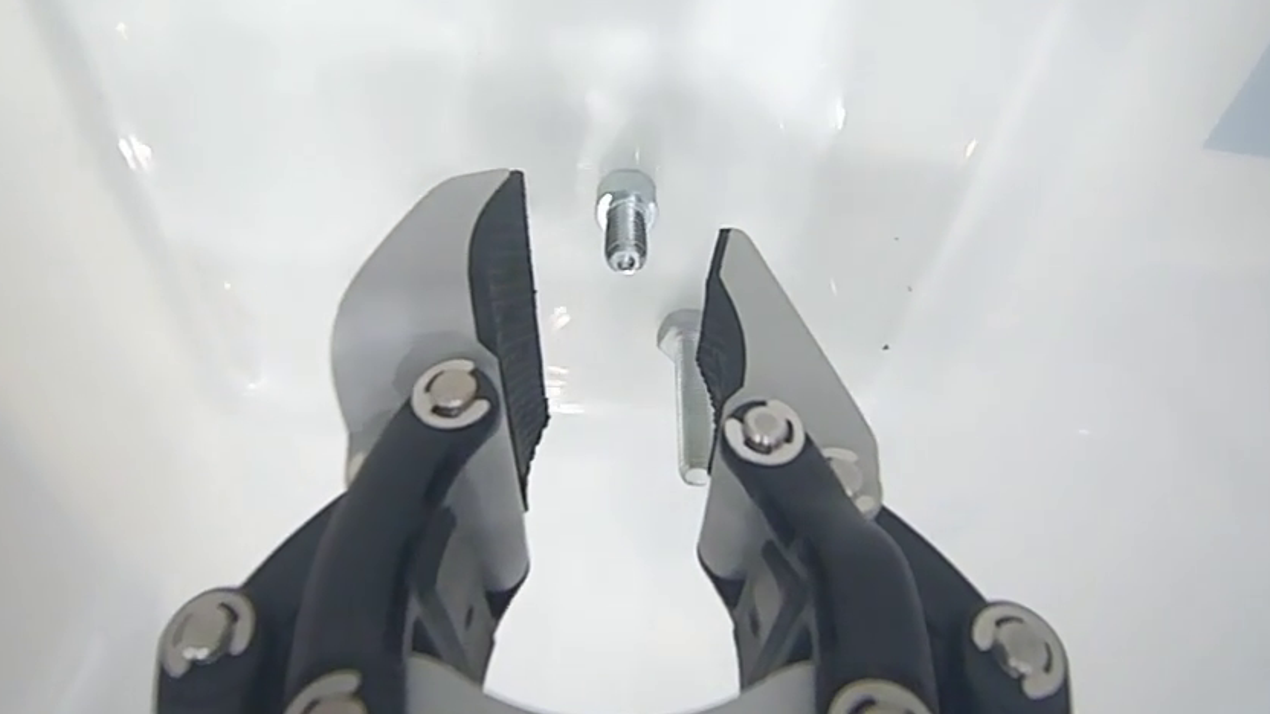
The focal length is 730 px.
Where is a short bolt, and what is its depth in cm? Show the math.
Position in the image: (625, 211)
Endpoints: (626, 168), (626, 273)
Size in the image = 273 - 168 = 105 px
Actual size ≈ 2.1 cm
Depth = focal length * actual size / size in the image = 730 * 2.1 / 105 = 14.6 cm
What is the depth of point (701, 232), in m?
0.15
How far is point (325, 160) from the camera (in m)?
0.15
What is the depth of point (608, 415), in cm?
19.5
